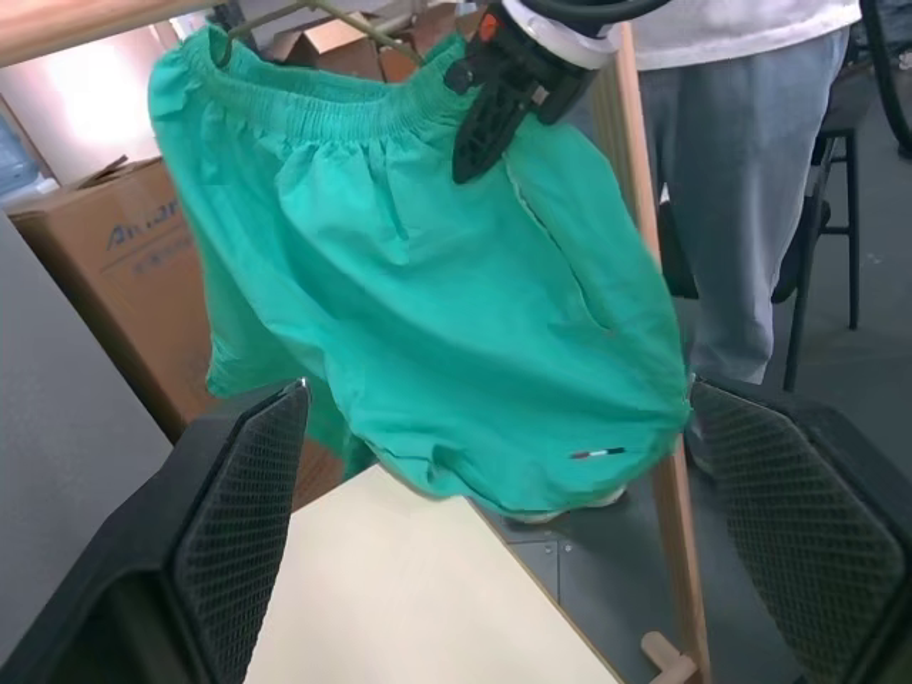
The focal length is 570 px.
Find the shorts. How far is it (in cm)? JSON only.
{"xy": [441, 312], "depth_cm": 40.6}
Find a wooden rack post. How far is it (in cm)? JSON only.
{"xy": [676, 549], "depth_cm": 77.2}
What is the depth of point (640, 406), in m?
0.392
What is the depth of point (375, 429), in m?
0.415
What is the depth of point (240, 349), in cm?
49.9
